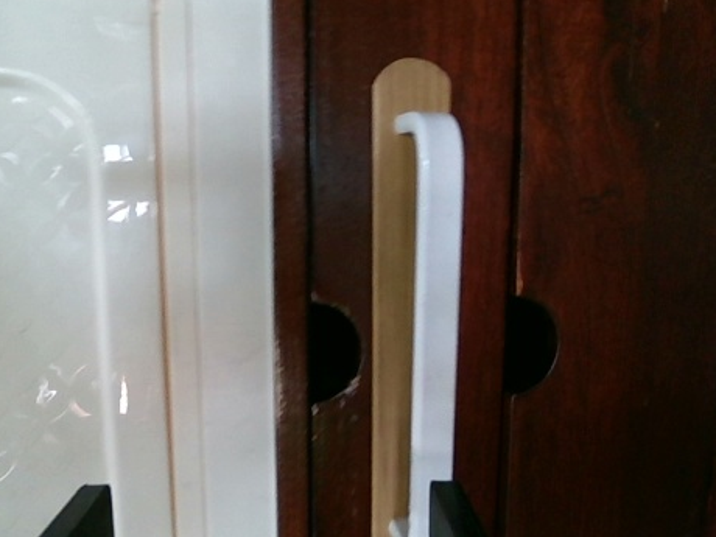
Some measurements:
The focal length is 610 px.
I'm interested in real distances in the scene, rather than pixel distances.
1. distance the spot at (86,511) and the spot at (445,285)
~0.126m
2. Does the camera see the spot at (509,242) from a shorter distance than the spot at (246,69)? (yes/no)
no
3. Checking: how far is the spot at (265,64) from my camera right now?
~0.211m
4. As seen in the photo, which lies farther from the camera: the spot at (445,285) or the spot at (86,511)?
the spot at (445,285)
